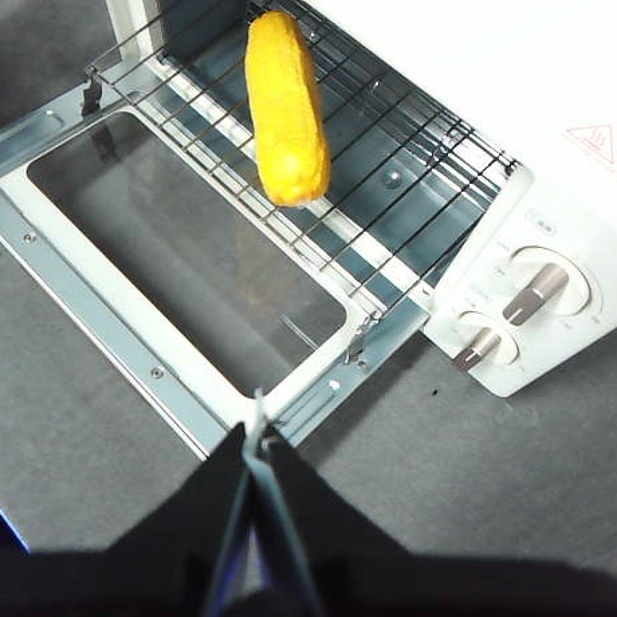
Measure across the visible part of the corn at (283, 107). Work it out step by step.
Physical size ≈ 3.9 cm
Edges: (251, 112), (318, 103)
Apparent size = sqrt((318 - 251)^2 + (112 - 103)^2) = 68 px
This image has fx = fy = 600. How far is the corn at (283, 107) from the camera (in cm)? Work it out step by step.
Distance from the camera = focal length * physical size / apparent size = 600 * 3.9 / 68 = 34.4 cm
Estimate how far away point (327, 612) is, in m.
0.07
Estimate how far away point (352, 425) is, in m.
0.39
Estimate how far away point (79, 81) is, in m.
0.49
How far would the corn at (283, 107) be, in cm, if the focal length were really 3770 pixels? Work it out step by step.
Distance from the camera = focal length * physical size / apparent size = 3770 * 3.9 / 68 = 216.2 cm
